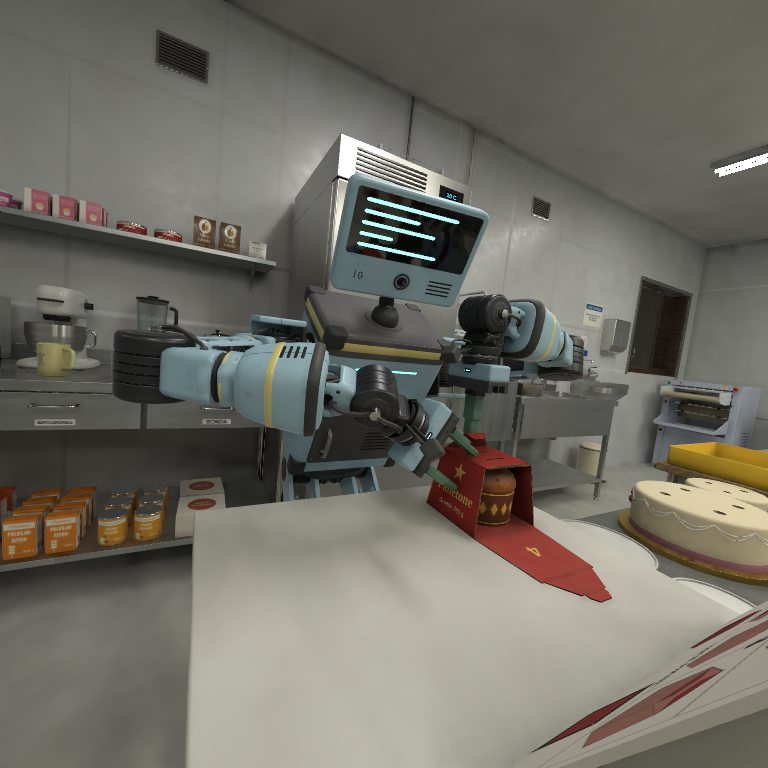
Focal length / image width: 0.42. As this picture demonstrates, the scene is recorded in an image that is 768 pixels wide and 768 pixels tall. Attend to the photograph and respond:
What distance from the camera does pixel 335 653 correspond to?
1.022 ft

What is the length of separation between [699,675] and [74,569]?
2.212 meters

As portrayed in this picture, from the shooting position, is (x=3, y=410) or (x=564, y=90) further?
(x=564, y=90)

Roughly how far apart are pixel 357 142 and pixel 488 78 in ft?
4.593

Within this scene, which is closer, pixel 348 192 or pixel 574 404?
pixel 348 192

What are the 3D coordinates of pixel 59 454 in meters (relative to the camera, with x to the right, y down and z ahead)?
(-1.682, 0.365, 1.810)

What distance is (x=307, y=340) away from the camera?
817mm

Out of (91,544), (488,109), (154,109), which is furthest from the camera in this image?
(488,109)

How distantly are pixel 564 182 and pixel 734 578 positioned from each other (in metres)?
3.593

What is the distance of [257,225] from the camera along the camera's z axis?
2098 mm

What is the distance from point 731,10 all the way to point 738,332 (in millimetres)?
3960

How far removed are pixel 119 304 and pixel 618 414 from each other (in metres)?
4.856

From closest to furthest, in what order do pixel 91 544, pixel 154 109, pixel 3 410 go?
pixel 3 410 → pixel 91 544 → pixel 154 109

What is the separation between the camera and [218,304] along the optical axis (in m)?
2.058

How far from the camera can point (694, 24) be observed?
1750 mm

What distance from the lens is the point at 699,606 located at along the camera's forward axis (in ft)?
1.408

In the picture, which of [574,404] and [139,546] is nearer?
[139,546]

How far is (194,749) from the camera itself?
22.9 centimetres

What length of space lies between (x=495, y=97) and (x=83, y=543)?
11.156ft

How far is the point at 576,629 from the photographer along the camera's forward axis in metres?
0.370

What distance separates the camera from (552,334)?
65.8 centimetres

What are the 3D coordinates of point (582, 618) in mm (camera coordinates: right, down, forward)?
(220, 260, 387)

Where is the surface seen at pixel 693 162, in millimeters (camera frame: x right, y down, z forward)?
(2523, -1806, 2848)
